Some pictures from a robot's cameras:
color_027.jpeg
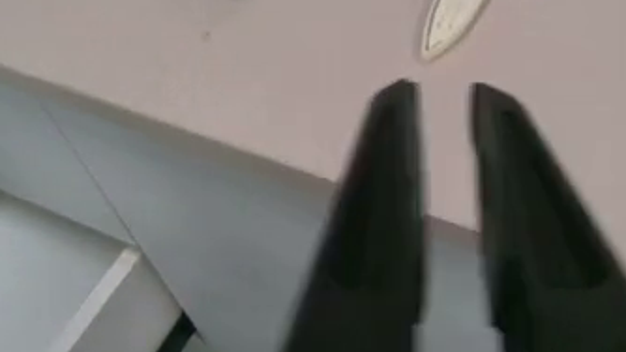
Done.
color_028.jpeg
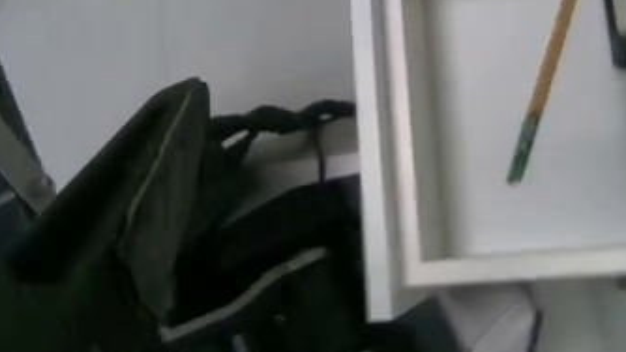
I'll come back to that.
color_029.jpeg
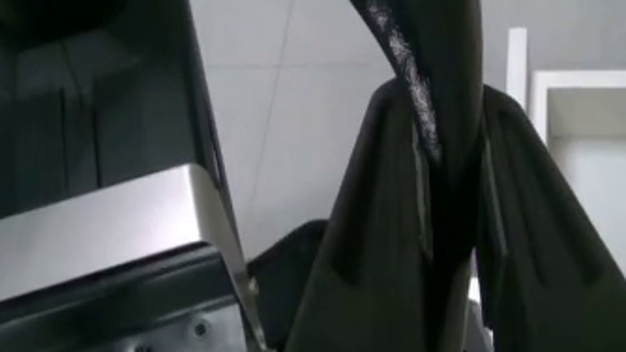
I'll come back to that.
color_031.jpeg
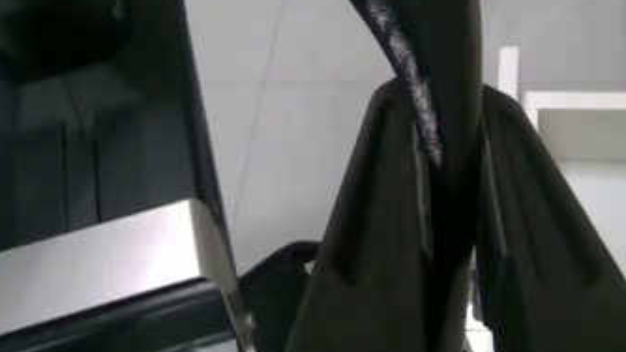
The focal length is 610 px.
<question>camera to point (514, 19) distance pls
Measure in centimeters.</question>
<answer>About 108.2cm.</answer>
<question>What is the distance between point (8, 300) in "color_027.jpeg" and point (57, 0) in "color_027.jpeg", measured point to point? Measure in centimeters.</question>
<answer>About 43.0cm.</answer>
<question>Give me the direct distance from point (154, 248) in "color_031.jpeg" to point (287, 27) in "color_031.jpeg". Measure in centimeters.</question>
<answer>About 110.1cm.</answer>
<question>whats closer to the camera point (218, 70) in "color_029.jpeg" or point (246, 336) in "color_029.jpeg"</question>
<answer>Point (246, 336) in "color_029.jpeg".</answer>
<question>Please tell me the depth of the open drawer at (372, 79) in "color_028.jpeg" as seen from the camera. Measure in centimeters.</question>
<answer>About 49.5cm.</answer>
